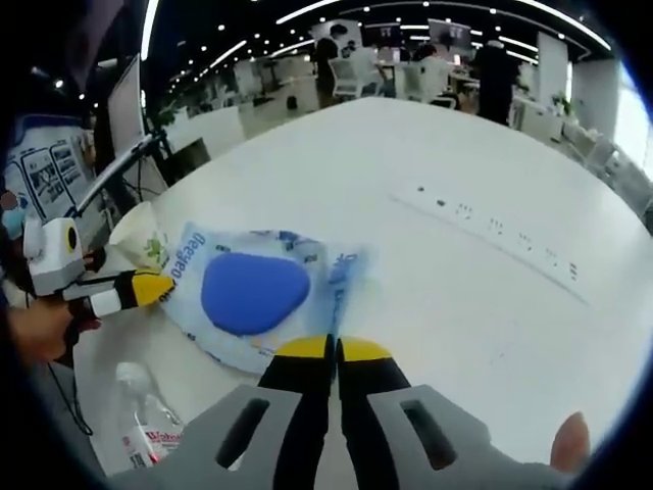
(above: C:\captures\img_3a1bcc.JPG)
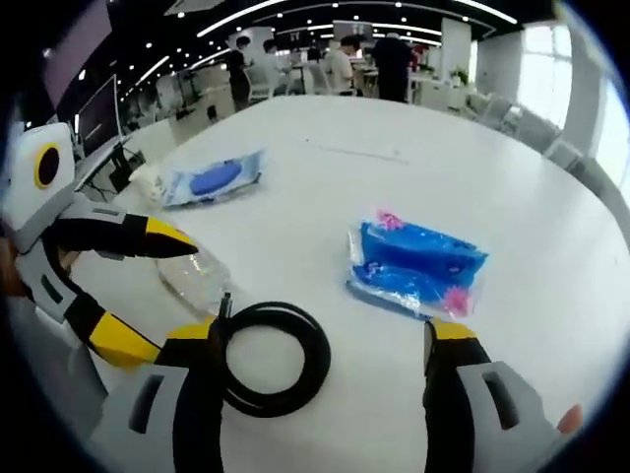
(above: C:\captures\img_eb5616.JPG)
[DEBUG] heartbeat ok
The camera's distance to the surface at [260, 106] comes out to 31in.
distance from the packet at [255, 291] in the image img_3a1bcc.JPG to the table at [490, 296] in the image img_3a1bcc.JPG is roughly 8in
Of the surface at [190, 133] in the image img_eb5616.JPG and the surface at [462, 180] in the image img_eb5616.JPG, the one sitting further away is the surface at [190, 133] in the image img_eb5616.JPG.
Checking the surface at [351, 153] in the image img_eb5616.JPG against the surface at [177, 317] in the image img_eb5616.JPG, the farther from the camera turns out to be the surface at [351, 153] in the image img_eb5616.JPG.
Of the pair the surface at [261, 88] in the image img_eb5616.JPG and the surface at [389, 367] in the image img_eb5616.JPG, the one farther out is the surface at [261, 88] in the image img_eb5616.JPG.
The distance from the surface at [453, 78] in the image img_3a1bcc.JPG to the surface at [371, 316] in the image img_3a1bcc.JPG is 131in.
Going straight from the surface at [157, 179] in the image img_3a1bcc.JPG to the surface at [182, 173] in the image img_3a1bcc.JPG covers 18in.
